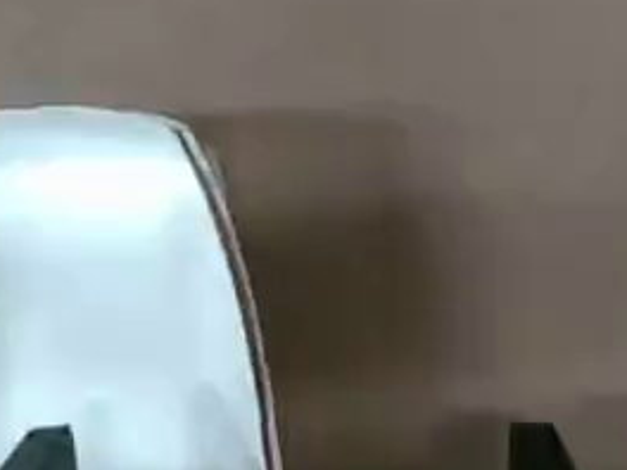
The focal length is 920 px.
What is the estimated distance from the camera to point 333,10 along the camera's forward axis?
163 mm

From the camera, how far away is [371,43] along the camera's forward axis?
0.532 feet

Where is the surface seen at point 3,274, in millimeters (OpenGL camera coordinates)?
(-51, -6, -154)

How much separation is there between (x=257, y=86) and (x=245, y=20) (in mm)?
13

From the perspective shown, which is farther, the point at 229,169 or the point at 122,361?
the point at 229,169

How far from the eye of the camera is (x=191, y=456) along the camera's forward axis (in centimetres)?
15.3

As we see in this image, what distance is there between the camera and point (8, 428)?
0.522ft

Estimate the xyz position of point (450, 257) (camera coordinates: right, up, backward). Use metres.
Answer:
(0.024, -0.004, -0.164)

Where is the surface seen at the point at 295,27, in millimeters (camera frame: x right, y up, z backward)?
(-3, 38, -166)

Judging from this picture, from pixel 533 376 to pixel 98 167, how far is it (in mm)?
82

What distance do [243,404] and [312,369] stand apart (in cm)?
3.0

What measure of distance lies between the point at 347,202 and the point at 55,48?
0.216 feet

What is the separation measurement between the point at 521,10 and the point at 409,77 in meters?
0.023

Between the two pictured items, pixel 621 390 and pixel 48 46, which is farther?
pixel 48 46

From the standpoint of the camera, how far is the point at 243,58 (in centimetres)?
16.9

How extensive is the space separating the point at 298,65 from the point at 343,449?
2.80 inches

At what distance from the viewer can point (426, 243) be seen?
0.165m

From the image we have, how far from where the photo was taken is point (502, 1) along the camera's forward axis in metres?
0.155

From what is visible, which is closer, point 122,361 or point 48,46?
point 122,361

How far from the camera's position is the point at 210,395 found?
149mm

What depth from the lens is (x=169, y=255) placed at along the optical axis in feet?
0.481
